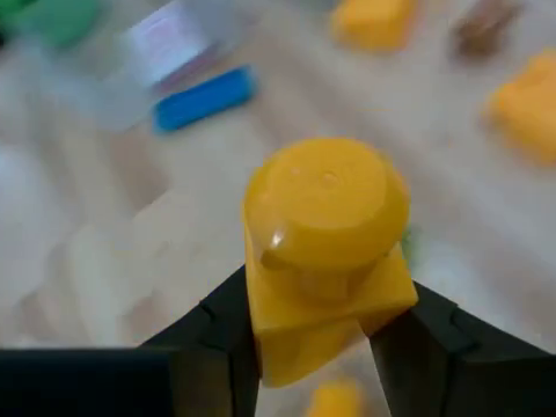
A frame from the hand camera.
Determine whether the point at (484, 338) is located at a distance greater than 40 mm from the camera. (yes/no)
Yes
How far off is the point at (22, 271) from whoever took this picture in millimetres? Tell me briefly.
The depth of the point at (22, 271) is 347 mm.
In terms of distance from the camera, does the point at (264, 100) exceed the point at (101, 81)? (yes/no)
No
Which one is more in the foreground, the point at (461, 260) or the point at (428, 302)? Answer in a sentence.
Depth-wise, of the point at (461, 260) and the point at (428, 302), the nearer is the point at (428, 302).
